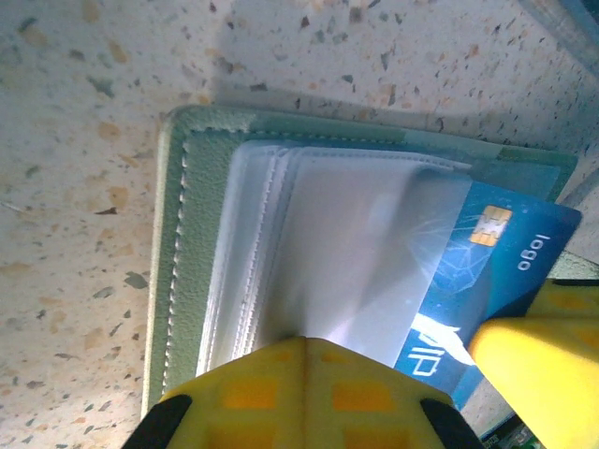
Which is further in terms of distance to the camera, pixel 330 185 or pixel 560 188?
pixel 560 188

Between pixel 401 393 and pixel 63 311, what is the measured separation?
0.063 m

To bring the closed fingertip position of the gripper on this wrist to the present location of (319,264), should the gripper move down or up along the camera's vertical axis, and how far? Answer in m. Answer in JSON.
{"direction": "up", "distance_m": 0.025}

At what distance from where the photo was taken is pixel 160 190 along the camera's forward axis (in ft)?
0.213

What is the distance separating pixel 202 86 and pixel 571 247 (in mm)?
246

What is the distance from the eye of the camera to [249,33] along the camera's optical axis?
61 mm

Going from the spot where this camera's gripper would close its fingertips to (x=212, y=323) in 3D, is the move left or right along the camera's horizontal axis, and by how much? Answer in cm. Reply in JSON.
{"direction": "left", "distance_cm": 2.1}

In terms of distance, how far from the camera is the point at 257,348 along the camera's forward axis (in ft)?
0.296

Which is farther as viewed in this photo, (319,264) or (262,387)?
(319,264)

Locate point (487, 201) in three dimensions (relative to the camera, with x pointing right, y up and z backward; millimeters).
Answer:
(50, 6, -97)

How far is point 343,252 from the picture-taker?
9.1 cm

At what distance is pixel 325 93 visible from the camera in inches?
2.93

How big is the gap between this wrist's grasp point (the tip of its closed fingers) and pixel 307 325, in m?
0.008

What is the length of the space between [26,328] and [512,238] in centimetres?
11.4

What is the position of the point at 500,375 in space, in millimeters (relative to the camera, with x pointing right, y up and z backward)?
(61, -46, -109)

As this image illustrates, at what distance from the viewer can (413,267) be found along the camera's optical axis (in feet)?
0.345

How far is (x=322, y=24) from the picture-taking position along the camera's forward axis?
0.067 meters

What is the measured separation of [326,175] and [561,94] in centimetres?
10.6

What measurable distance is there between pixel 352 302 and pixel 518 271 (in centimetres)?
4.9

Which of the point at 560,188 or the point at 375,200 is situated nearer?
the point at 375,200

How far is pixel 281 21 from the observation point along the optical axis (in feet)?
0.207

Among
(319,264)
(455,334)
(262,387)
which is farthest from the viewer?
(455,334)

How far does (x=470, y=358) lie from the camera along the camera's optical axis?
11.9 cm

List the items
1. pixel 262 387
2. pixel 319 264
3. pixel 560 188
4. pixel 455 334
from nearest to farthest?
pixel 262 387, pixel 319 264, pixel 455 334, pixel 560 188

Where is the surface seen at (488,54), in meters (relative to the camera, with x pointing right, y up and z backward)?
(0.050, 0.045, -0.096)

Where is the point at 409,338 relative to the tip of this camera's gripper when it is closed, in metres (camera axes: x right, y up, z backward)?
(0.034, -0.002, -0.023)

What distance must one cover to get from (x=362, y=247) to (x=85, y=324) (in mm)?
64
